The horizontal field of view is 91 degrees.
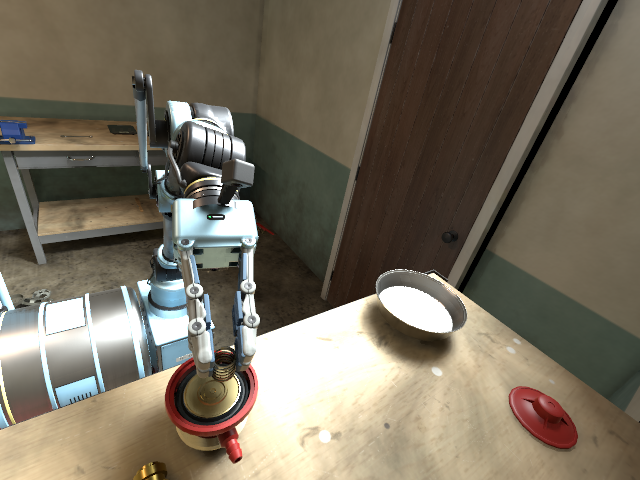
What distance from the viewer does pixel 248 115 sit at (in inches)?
123.29

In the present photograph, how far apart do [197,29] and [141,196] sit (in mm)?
1477

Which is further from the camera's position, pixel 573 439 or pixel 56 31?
pixel 56 31

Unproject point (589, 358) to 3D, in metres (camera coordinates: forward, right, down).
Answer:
(1.231, 1.046, 0.460)

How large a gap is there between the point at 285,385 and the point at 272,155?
2850mm

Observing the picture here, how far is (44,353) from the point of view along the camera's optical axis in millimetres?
1037

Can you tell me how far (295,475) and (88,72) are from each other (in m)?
2.98

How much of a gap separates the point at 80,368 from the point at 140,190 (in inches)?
87.25

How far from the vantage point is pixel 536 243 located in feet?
4.32

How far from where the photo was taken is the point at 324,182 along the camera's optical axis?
2.43 metres

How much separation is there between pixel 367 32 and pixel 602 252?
5.332ft

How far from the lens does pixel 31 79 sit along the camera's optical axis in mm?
2164

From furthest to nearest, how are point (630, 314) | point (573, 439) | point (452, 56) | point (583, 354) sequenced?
point (452, 56) > point (583, 354) > point (630, 314) > point (573, 439)

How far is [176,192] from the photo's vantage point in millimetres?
772

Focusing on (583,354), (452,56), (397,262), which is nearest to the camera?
(583,354)

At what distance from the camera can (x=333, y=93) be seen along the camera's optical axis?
2.18m

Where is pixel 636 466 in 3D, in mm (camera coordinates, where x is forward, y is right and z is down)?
(381, 380, 272)

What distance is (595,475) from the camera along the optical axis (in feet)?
1.19

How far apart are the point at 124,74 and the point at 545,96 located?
9.019ft

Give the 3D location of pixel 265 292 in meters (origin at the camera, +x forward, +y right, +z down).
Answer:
(2.445, -0.420, 0.405)

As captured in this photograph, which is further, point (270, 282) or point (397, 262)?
point (270, 282)

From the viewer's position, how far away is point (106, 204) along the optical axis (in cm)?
264.7

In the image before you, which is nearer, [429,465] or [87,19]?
[429,465]
